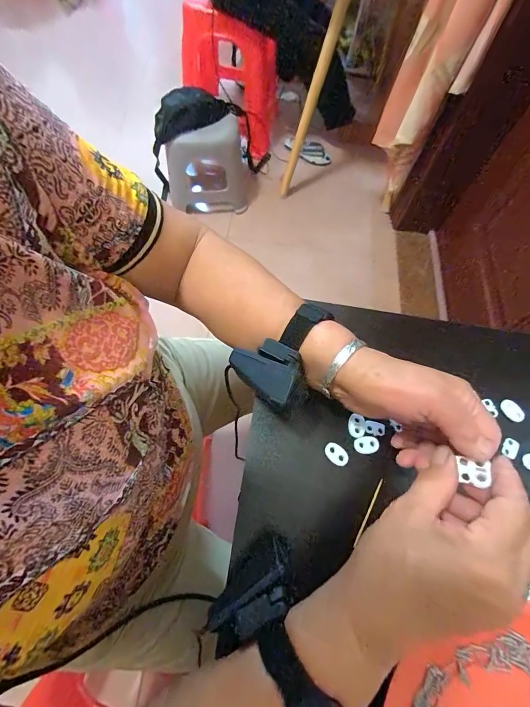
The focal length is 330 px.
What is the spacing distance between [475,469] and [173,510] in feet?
0.98

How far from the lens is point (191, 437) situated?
40.7 centimetres

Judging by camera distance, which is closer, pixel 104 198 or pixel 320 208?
pixel 104 198

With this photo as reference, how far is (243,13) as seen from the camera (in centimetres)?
110.6

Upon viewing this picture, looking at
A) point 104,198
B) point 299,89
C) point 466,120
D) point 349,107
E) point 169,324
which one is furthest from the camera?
point 299,89

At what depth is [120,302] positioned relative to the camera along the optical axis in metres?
0.26

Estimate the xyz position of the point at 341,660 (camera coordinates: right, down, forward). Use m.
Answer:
(0.043, 0.172, 0.185)

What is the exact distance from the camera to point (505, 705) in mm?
236

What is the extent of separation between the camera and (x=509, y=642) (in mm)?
246

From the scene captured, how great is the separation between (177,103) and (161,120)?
77 mm

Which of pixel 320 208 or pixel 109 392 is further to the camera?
pixel 320 208

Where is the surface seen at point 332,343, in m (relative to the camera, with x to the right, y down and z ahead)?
(0.054, -0.008, 0.260)

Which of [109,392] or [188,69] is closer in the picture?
[109,392]

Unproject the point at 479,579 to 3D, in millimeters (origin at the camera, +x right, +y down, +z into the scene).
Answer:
(111, 117, 170)

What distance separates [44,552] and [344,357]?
0.743 feet

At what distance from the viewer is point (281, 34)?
115.4 cm

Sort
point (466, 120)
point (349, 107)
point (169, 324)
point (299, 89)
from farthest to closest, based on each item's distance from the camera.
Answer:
point (299, 89), point (349, 107), point (466, 120), point (169, 324)

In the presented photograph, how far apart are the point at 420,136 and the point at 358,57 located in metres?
1.22

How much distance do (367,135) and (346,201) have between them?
0.33 metres

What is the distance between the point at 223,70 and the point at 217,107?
614mm

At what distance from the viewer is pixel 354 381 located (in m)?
0.25

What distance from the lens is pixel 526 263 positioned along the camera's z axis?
124.5 centimetres

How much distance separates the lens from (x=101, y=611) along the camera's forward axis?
1.022 feet
